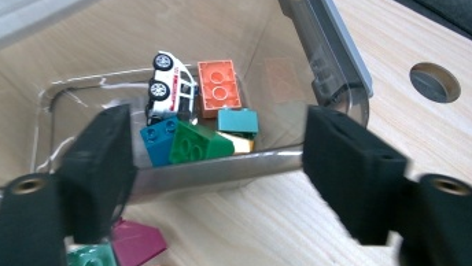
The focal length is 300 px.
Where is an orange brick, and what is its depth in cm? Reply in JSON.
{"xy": [218, 84], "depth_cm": 26.6}
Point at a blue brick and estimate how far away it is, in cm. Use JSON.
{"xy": [157, 140], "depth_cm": 23.3}
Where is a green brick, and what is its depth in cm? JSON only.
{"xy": [198, 143], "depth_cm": 21.4}
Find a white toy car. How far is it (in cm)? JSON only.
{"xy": [169, 88], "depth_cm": 23.9}
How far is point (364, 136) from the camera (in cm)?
7.5
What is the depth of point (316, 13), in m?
0.173
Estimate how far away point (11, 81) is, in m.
0.291
